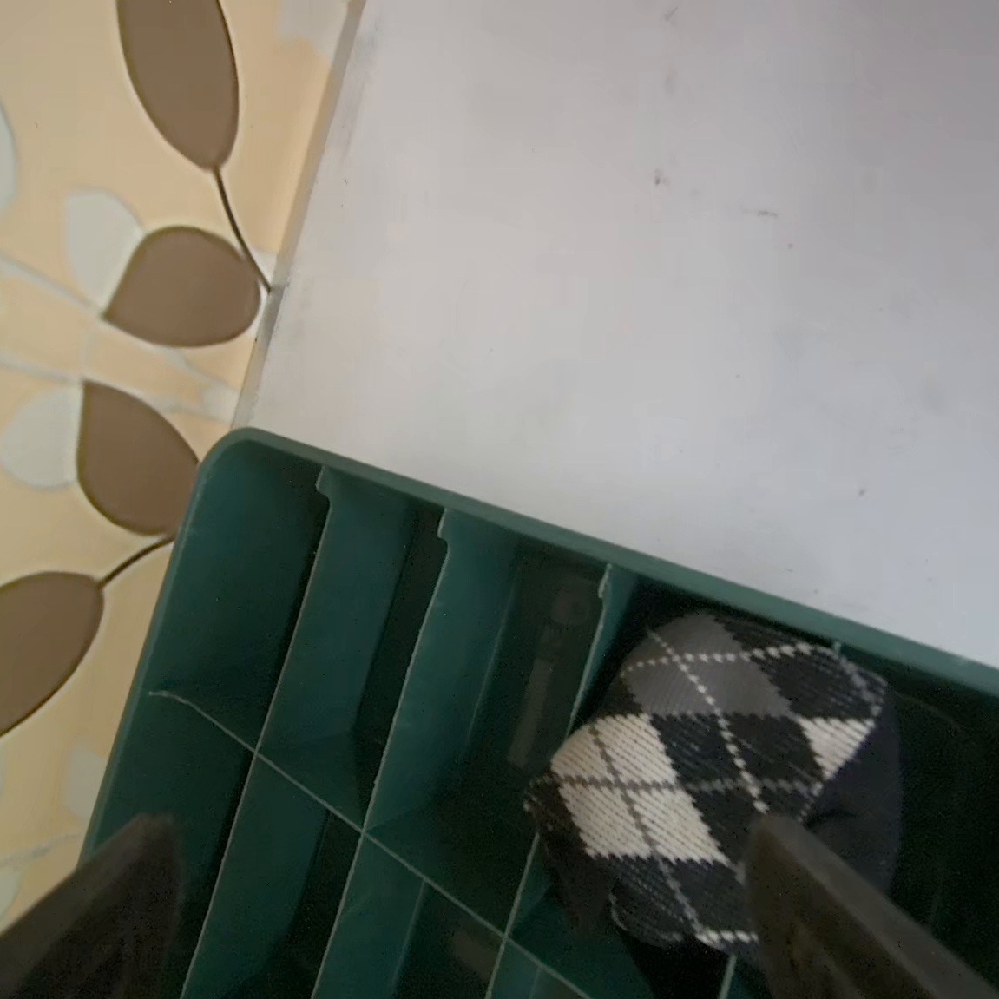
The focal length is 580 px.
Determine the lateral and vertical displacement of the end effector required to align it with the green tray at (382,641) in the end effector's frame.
0.038m to the left, 0.090m down
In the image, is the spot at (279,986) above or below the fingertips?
below
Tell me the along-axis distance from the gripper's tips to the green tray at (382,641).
0.170m
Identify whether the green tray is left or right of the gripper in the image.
left
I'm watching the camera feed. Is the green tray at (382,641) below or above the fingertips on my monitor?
above
